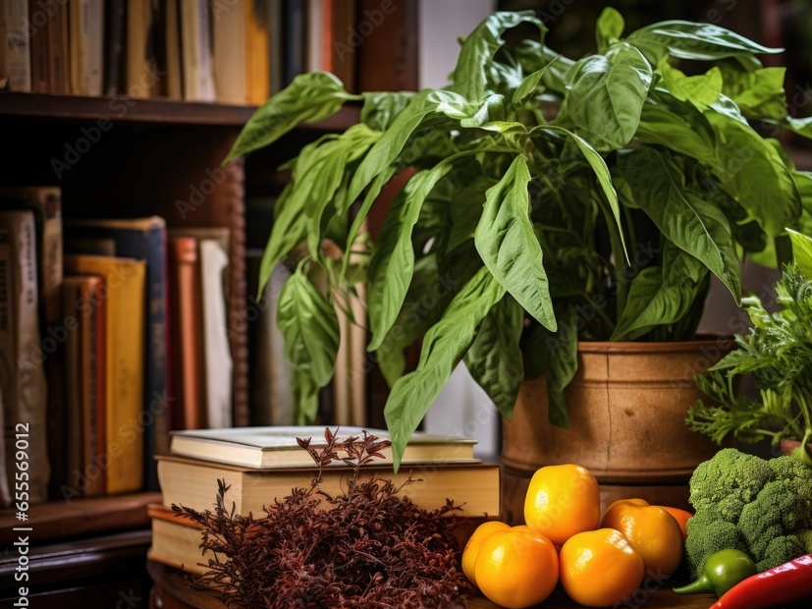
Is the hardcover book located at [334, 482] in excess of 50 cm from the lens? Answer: Yes.
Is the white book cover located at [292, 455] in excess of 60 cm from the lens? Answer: Yes.
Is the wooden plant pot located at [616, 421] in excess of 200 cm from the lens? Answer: No.
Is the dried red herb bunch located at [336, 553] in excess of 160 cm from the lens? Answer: No.
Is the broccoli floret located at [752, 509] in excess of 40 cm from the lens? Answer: Yes.
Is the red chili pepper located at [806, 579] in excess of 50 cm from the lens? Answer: Yes.
